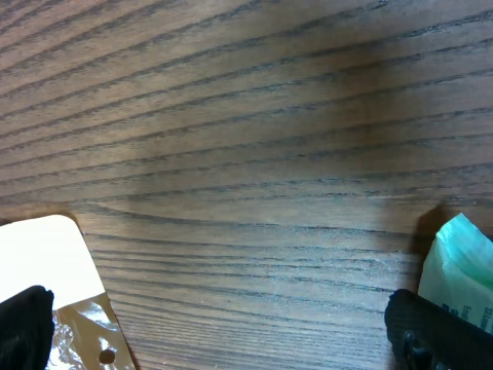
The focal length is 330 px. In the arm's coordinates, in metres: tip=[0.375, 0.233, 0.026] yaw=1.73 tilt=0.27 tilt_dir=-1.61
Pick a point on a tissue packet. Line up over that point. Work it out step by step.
Tissue packet: pixel (473, 283)
Spot straight below the gripper: (251, 246)
Offset right in the image ≈ 0.064 m
Offset up in the image ≈ 0.010 m, ignoring height (the point only appears below the landing spot because of the viewpoint)
Image right, in the arm's axes = (cos(yaw), sin(yaw)) = (cos(1.73), sin(1.73)) = (-0.159, 0.987)
Image up, in the arm's axes = (-sin(yaw), cos(yaw)) = (-0.987, -0.159)
Move = offset right × image right + offset up × image up = 0.064 × (-0.159, 0.987) + 0.010 × (-0.987, -0.159) = (-0.020, 0.062) m
Target = tip + move = (0.375, 0.233) + (-0.020, 0.062) = (0.355, 0.295) m
Length of the move = √((-0.020)² + 0.062²) = 0.065 m
Already lined up (within 0.02 m)? 0.065 ≥ 0.02, so no
